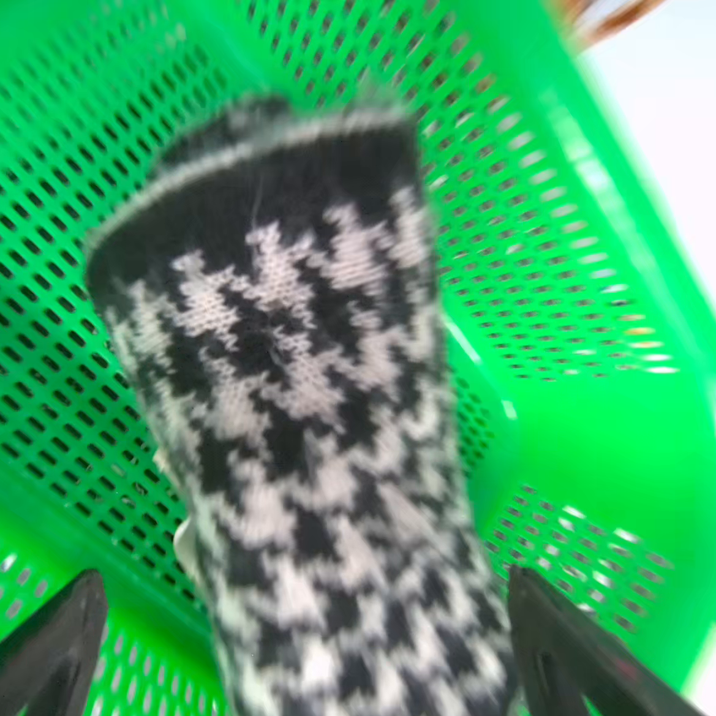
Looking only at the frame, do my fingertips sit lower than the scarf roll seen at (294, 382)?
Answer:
yes
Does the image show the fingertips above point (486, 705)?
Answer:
yes
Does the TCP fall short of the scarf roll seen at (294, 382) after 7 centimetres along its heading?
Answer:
no
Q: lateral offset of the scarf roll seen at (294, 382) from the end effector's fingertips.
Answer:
0.4 centimetres to the left
